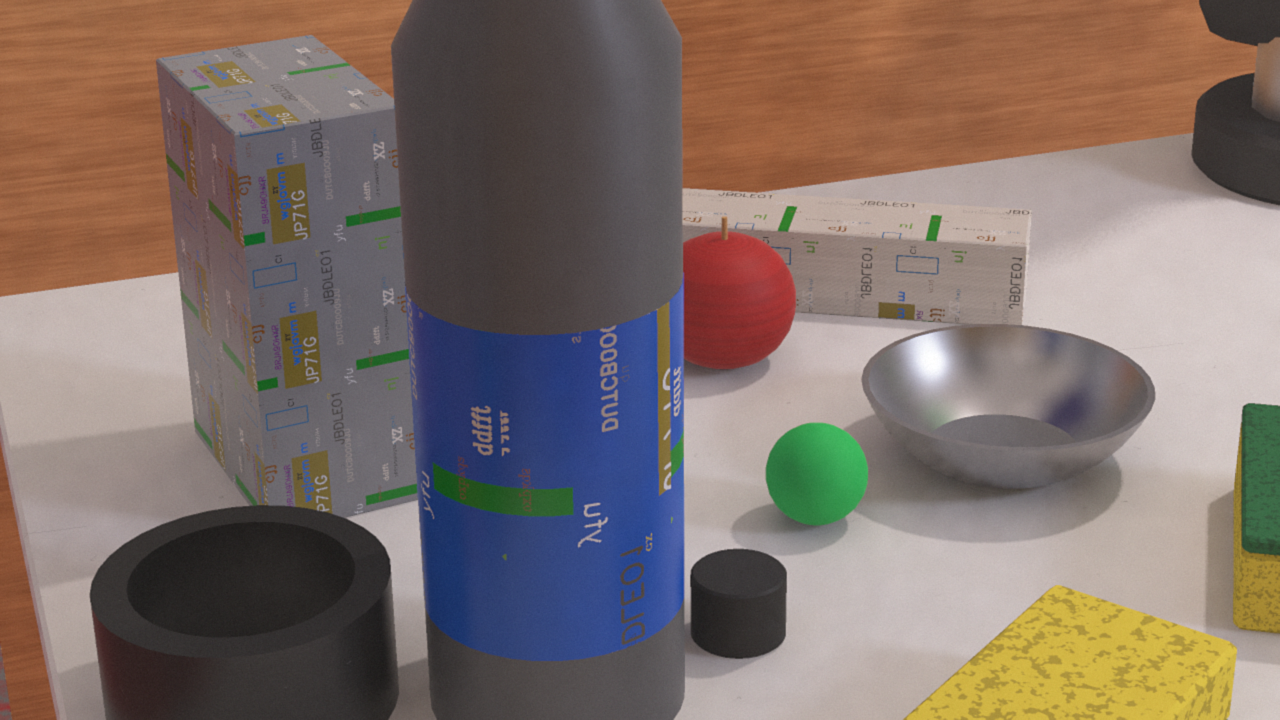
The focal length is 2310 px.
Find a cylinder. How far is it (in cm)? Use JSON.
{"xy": [738, 603], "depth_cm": 80.4}
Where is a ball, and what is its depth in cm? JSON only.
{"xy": [816, 473], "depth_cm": 87.7}
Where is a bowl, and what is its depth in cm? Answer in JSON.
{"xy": [1007, 402], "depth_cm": 97.9}
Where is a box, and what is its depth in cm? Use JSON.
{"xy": [292, 273], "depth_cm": 85.9}
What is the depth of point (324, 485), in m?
0.90
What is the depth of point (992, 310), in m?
1.06
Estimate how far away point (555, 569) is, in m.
0.73
